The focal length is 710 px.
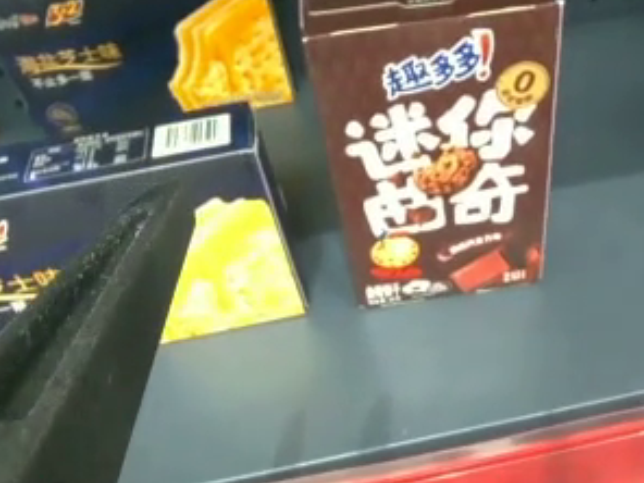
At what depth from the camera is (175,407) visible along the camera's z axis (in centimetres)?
33.7

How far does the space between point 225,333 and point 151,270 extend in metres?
0.26

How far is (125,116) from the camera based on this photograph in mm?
483

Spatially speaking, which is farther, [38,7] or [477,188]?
[38,7]

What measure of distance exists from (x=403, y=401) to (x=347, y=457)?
0.04 meters

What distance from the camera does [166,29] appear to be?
1.448 feet

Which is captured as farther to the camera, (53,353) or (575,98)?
(575,98)

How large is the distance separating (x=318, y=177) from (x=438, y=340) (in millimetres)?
138

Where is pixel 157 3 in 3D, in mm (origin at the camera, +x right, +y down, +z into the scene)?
(-92, -137, 429)

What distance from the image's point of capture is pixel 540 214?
1.029ft

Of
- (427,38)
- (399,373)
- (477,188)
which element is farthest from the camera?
(399,373)

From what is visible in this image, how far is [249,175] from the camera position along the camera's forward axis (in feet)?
0.95

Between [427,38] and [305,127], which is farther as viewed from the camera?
[305,127]

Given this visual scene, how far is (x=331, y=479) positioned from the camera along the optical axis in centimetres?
30.0

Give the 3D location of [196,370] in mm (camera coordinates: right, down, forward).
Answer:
(-58, 62, 349)

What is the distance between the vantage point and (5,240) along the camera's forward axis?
0.987 ft

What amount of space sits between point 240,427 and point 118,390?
0.23 meters

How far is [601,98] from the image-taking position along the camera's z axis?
17.17 inches

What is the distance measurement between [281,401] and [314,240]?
0.10m

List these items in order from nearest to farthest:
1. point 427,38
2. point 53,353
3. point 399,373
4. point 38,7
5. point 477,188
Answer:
point 53,353, point 427,38, point 477,188, point 399,373, point 38,7

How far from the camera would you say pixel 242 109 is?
0.983 feet

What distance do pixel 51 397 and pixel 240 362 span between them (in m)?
0.27

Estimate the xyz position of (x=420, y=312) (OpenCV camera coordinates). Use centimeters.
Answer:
(5.0, 3.5, 34.8)
